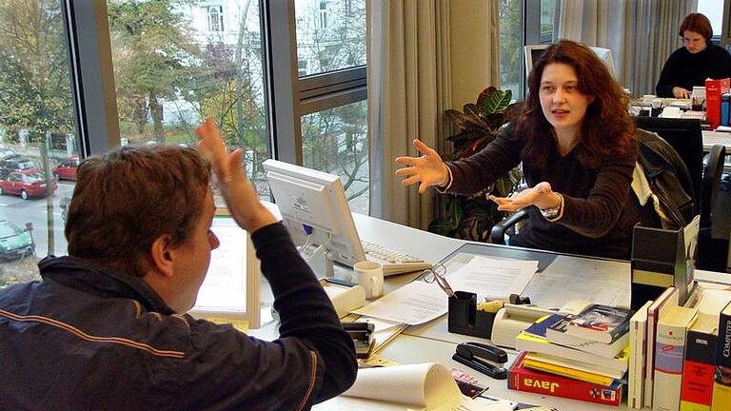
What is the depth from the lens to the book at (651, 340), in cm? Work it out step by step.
Edges: (668, 288), (643, 407)
Actual size across the view ~ 23.6 cm
Size in pixels = sqrt((668 - 643)**2 + (407 - 288)**2) = 122 px
Focal length ~ 780 px
Distance from the camera = focal length * actual size / size in pixels = 780 * 23.6 / 122 = 150.9 cm
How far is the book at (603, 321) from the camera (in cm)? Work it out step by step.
Edges: (569, 318), (628, 327)
Actual size across the view ~ 12.4 cm
Size in pixels = sqrt((628 - 569)**2 + (327 - 318)**2) = 60 px
Distance from the camera = focal length * actual size / size in pixels = 780 * 12.4 / 60 = 161.2 cm
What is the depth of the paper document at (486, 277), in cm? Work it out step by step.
Edges: (448, 275), (530, 282)
Actual size across the view ~ 23.6 cm
Size in pixels = sqrt((530 - 448)**2 + (282 - 275)**2) = 82 px
Distance from the camera = focal length * actual size / size in pixels = 780 * 23.6 / 82 = 224.5 cm
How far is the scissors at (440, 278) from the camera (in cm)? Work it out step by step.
Edges: (425, 270), (454, 291)
Actual size across the view ~ 10.4 cm
Size in pixels = sqrt((454 - 425)**2 + (291 - 270)**2) = 36 px
Distance from the camera = focal length * actual size / size in pixels = 780 * 10.4 / 36 = 225.3 cm
